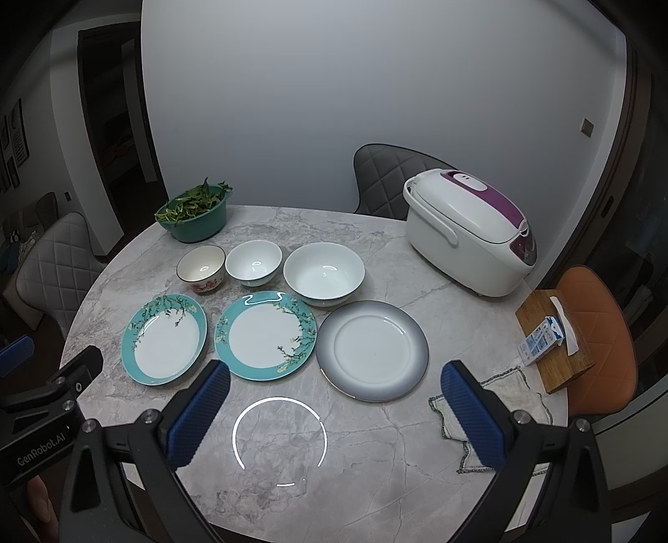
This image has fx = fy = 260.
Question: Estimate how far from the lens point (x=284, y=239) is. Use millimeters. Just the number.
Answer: 655

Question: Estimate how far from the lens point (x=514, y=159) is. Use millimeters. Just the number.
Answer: 778

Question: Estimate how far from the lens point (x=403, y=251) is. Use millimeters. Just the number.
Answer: 648

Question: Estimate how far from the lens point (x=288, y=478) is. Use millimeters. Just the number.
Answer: 302

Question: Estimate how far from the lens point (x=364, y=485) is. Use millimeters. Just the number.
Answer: 300

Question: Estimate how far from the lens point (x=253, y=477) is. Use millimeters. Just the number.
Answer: 297

